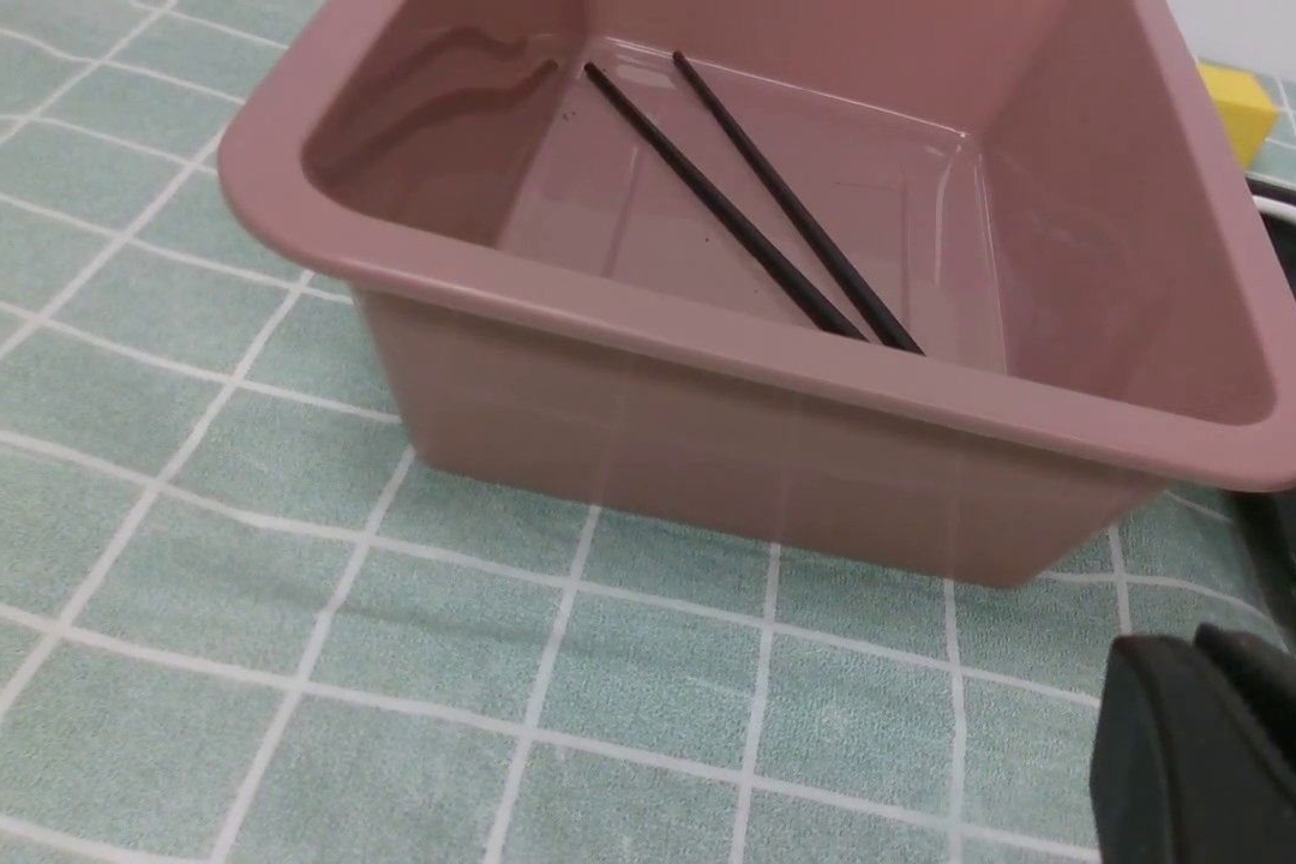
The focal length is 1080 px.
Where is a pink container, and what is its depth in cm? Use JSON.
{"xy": [763, 396], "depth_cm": 21.0}
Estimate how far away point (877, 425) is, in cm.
21.3
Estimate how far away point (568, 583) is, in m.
0.26
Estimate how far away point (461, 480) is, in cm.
26.8
